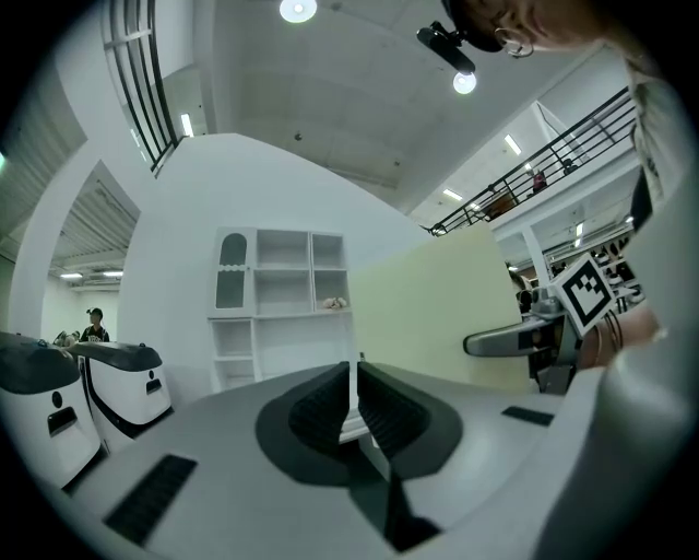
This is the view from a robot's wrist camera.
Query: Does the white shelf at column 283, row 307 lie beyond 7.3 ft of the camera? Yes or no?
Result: no
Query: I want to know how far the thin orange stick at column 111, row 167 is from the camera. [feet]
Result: not in view
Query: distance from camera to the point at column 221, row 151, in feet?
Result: 4.4 ft
